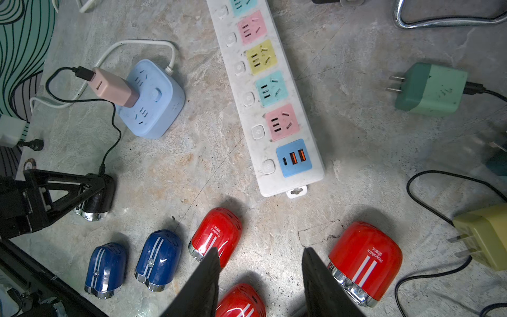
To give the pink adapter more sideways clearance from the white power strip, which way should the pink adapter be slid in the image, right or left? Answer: left
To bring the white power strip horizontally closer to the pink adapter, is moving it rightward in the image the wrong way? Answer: yes
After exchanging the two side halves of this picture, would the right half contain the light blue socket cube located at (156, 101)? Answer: yes
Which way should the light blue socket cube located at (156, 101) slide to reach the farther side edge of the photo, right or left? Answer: right
